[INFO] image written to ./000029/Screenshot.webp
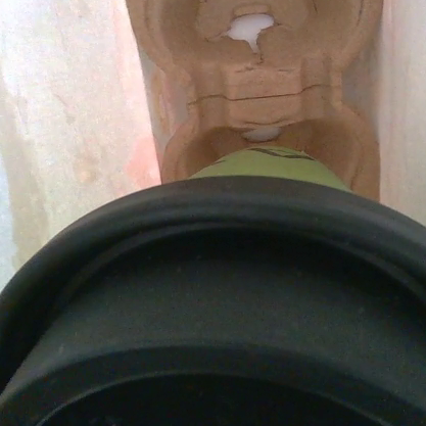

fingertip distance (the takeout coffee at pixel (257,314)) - 5 centimetres
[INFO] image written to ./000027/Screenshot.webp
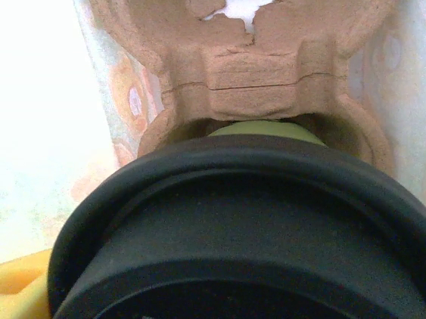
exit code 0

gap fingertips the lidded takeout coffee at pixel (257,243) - 5 centimetres
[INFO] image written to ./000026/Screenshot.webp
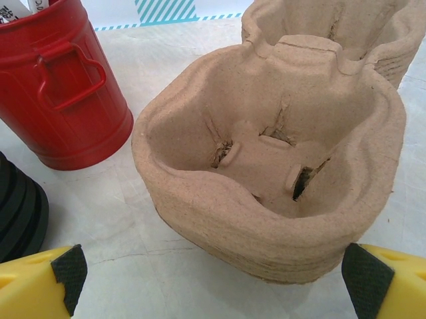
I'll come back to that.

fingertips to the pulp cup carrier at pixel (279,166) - 7 centimetres
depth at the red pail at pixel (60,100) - 17 centimetres
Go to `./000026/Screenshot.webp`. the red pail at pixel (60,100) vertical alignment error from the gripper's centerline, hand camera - up by 3 centimetres
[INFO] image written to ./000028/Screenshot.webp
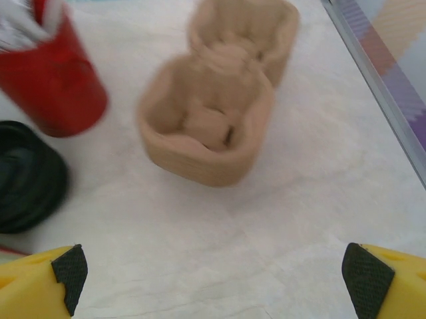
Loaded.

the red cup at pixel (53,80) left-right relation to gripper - left
